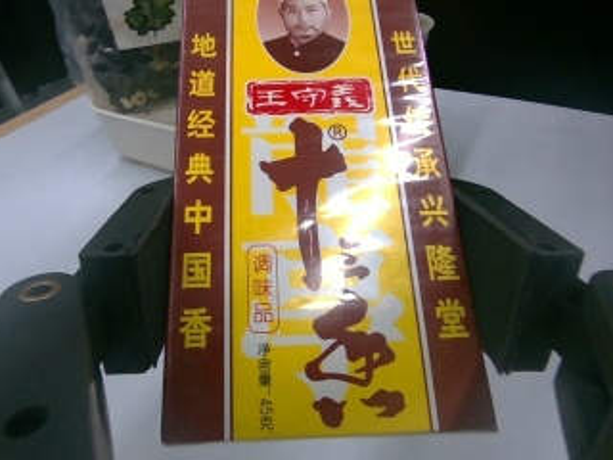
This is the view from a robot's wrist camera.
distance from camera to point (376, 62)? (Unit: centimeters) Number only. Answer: 9.0
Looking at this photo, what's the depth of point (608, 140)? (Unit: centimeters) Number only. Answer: 33.7
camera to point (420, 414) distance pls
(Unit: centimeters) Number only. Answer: 6.9
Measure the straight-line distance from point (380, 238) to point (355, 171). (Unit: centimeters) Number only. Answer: 1.4
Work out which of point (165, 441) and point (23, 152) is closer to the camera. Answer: point (165, 441)
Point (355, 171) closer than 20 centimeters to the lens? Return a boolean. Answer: true
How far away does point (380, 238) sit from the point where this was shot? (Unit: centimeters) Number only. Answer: 7.7
